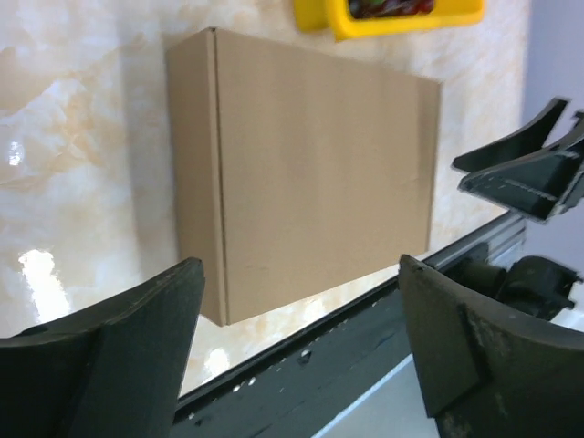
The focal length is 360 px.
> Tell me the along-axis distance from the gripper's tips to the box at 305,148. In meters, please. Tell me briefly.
Estimated 0.122 m.
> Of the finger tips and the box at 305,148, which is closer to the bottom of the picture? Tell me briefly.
The finger tips are nearer the bottom of the picture than the box at 305,148.
